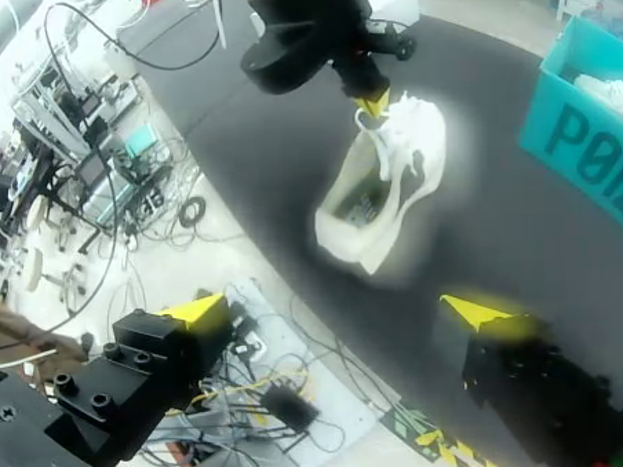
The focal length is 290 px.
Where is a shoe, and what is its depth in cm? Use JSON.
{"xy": [393, 167], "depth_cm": 33.1}
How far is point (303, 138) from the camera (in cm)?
52.6
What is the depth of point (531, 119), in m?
0.352
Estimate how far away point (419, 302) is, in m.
0.339
